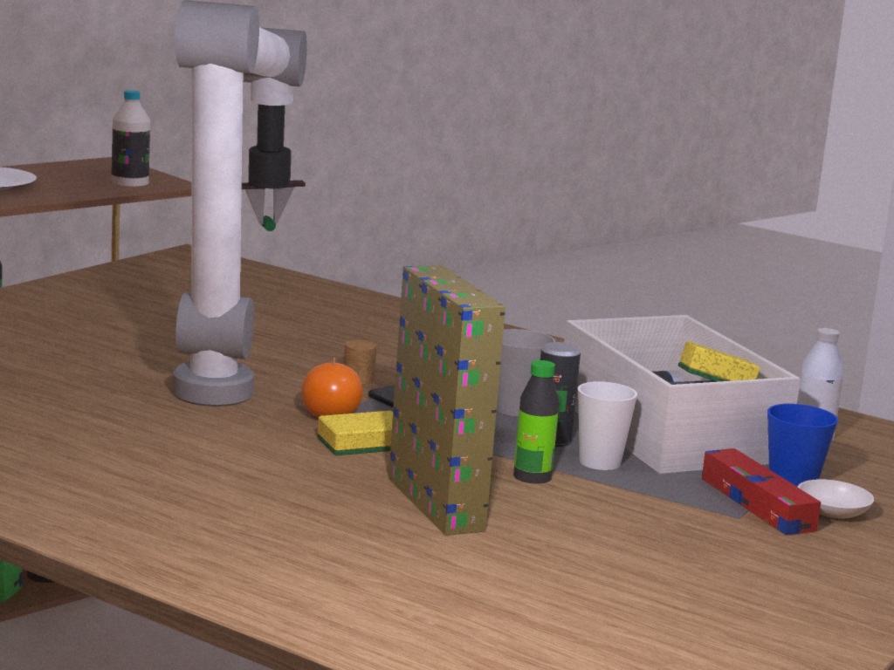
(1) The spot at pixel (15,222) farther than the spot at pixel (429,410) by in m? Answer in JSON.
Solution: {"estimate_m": 2.70}
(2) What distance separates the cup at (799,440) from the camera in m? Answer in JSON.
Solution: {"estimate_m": 2.23}
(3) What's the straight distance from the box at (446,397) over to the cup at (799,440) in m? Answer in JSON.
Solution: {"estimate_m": 0.51}
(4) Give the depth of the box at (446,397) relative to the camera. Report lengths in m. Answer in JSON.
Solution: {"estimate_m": 2.00}
